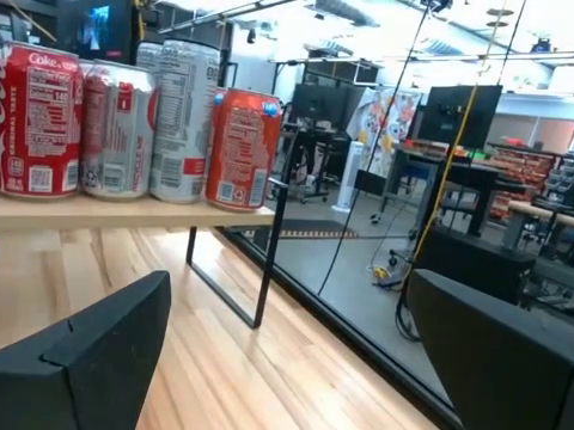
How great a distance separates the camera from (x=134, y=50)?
985 millimetres

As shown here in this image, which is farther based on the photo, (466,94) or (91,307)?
(466,94)

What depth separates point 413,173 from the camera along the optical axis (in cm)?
501.6

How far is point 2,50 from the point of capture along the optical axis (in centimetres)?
28.0

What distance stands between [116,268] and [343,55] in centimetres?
487.1

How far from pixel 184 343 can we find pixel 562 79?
518.6cm

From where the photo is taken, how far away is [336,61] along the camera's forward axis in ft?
15.91

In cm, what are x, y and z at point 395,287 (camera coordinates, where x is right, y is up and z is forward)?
(77.1, -52.0, 283.6)

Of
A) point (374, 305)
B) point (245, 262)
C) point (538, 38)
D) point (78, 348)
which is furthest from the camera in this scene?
point (538, 38)

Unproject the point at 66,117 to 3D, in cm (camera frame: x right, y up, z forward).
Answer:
(-18.0, 8.0, 30.2)

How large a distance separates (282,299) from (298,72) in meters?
4.78

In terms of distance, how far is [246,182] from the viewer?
39.2cm

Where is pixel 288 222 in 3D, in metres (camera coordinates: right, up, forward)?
(0.009, -0.079, 3.941)

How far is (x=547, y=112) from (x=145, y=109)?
5.07 meters

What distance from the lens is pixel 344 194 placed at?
4760 mm

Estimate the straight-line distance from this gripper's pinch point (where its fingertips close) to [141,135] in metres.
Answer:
0.28

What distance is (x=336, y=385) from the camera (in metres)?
0.40

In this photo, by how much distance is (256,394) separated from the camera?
35.7 centimetres

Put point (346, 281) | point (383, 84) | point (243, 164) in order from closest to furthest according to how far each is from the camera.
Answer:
point (243, 164), point (346, 281), point (383, 84)

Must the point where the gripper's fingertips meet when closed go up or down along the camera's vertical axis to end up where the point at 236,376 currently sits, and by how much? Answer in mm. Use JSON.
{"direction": "down", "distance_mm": 140}

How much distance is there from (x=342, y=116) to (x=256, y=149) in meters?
4.60

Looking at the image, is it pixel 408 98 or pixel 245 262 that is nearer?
pixel 245 262

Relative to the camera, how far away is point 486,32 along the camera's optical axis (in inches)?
181.55

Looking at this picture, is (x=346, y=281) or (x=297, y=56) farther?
(x=297, y=56)

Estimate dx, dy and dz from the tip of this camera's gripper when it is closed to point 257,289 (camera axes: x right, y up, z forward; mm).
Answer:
(-46, -90, 455)

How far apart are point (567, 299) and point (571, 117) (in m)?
2.30

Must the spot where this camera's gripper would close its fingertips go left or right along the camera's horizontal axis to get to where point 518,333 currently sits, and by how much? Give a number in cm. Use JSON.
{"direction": "right", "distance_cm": 3.9}
